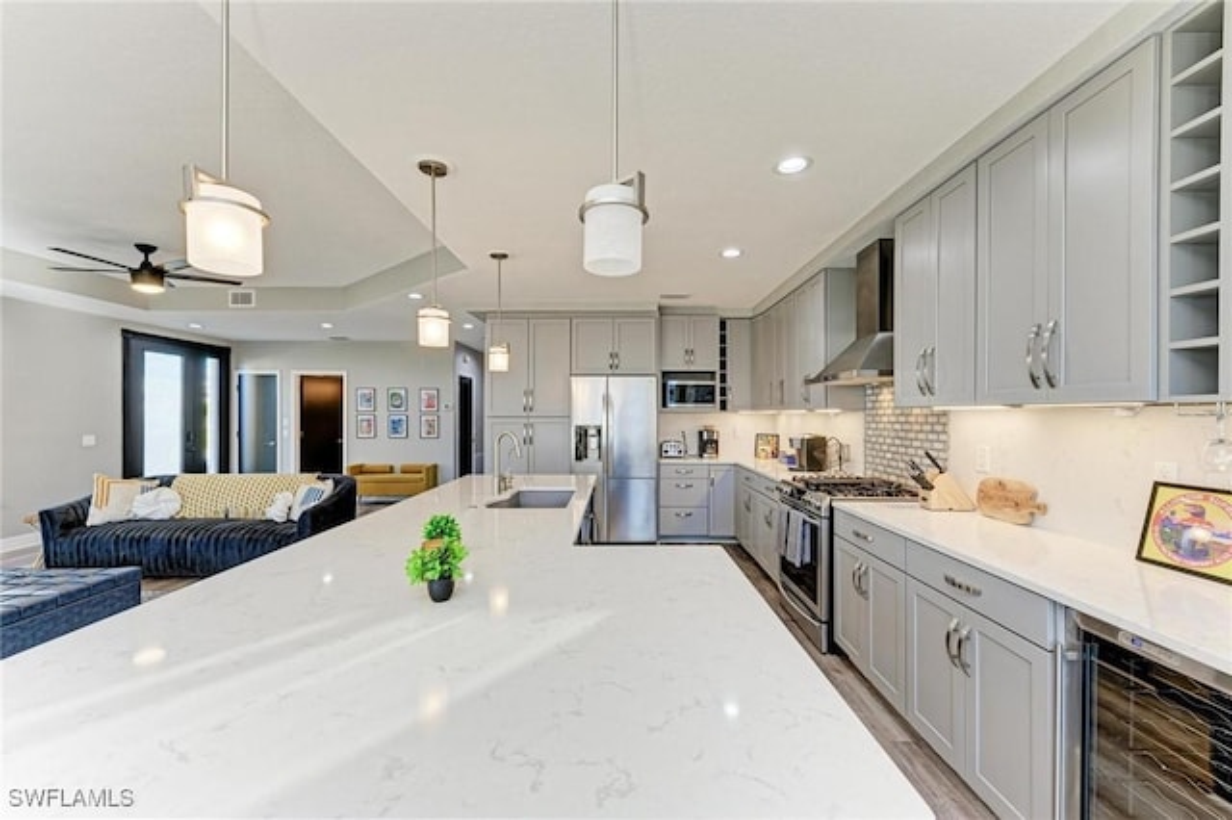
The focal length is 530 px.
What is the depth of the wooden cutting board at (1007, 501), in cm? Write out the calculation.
Edges: (976, 492), (1047, 510)
True span ~ 31.6 cm
Span in the image = sqrt((1047 - 976)**2 + (510 - 492)**2) = 73 px
Distance = focal length * true span / span in the image = 530 * 31.6 / 73 = 229.4 cm
